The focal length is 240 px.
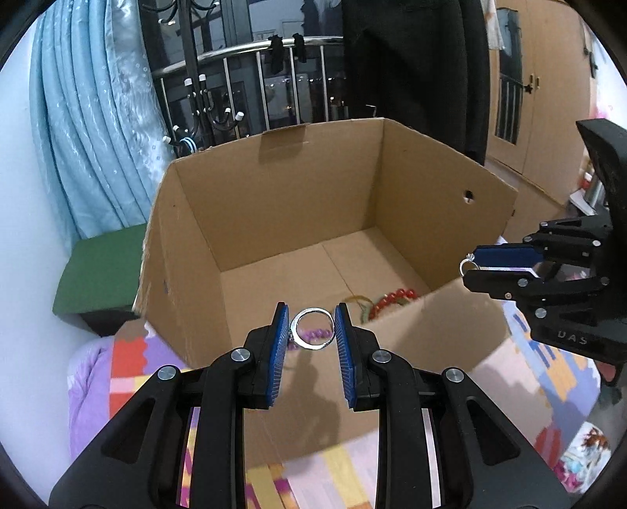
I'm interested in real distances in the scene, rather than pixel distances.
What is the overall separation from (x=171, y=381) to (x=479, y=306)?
0.841ft

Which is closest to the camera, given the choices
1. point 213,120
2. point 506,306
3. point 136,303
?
point 136,303

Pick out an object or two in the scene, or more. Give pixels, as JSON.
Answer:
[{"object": "plain silver ring", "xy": [312, 333]}, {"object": "patterned mat", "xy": [521, 396]}]

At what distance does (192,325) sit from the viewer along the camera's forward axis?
0.19 meters

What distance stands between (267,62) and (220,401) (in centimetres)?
100.7

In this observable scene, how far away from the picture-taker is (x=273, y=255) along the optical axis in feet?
1.36

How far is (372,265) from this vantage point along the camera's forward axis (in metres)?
0.39

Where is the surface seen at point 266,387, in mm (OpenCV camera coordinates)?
(-14, 42, 68)

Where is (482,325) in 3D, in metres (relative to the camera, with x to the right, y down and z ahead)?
(0.176, 0.071, 0.192)

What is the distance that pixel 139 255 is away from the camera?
0.59 m

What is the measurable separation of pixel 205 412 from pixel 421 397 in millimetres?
67

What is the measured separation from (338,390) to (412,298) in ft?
0.62

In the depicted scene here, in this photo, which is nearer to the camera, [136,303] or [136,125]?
[136,303]

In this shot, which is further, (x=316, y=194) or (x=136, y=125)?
(x=136, y=125)

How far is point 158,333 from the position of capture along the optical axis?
0.384ft

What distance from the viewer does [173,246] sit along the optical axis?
0.675 ft

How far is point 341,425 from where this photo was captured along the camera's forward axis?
158 millimetres

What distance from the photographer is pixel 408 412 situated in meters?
0.05
